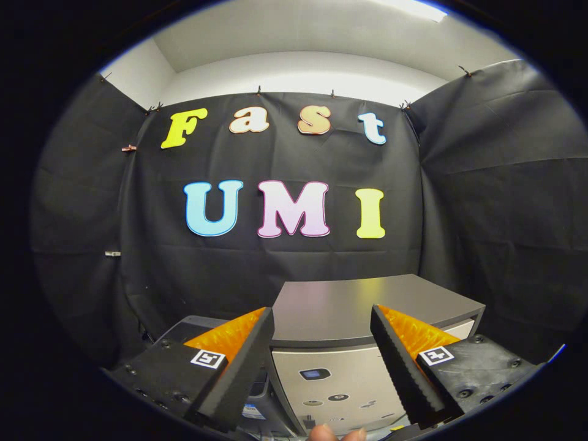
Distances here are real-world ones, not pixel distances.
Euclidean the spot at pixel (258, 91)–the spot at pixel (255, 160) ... 62.7cm
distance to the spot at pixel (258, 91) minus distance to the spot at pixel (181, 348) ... 99.2cm
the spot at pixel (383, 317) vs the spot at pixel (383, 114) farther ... The spot at pixel (383, 114)
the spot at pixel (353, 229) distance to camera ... 98.9cm
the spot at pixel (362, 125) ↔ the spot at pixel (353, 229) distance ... 74.9cm
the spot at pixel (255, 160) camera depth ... 100.0cm
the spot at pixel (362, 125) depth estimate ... 106.7cm
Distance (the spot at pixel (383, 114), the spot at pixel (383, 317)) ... 142.0cm
